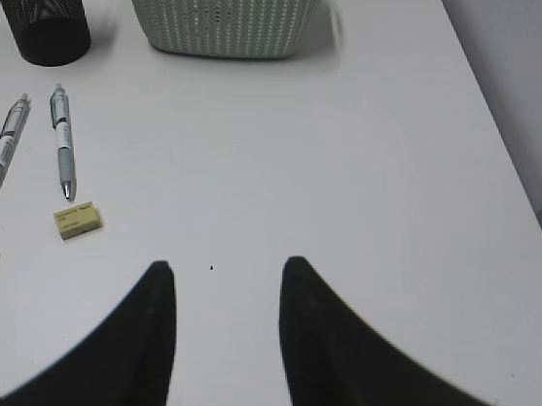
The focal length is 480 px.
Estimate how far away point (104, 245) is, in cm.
37.6
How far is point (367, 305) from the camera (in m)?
0.36
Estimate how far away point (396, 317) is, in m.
0.35
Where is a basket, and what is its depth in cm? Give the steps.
Location: (227, 18)
Edges: (138, 21), (308, 21)
Apparent size = 308 - 138 = 170 px
Physical size ~ 17.3 cm
Depth = focal length * physical size / apparent size = 480 * 17.3 / 170 = 48.8 cm
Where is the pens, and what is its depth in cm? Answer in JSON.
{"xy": [61, 140], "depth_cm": 43.4}
